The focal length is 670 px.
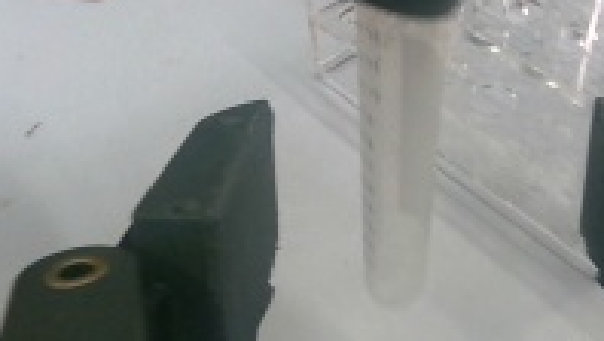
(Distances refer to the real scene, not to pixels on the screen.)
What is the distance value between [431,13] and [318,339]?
145mm

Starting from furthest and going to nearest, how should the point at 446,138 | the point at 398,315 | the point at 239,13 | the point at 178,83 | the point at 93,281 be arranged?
the point at 239,13
the point at 178,83
the point at 446,138
the point at 398,315
the point at 93,281

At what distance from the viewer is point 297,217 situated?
251 mm

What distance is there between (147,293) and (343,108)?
8.55 inches

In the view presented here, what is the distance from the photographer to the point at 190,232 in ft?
0.248

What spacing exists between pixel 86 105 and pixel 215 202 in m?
0.249

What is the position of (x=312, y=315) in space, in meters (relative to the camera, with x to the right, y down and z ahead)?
(0.004, 0.048, 0.223)

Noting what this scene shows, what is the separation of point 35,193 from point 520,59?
0.637ft

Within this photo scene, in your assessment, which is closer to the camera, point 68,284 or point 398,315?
point 68,284

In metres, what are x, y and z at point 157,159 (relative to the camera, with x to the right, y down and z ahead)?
(-0.058, -0.004, 0.281)

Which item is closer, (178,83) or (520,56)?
(520,56)

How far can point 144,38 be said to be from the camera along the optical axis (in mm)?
339

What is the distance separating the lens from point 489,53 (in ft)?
0.666

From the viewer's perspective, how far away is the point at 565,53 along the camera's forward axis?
0.189 meters

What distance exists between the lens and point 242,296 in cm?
8.6

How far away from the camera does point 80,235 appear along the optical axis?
0.260 m

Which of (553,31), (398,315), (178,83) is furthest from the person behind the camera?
(178,83)

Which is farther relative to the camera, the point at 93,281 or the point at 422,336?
the point at 422,336

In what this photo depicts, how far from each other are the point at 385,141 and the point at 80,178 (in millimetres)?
181

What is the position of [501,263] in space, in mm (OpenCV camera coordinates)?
(70, 32, 225)

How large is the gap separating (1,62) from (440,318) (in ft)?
0.814

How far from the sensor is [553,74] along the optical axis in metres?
0.186

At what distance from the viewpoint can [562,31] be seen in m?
0.192
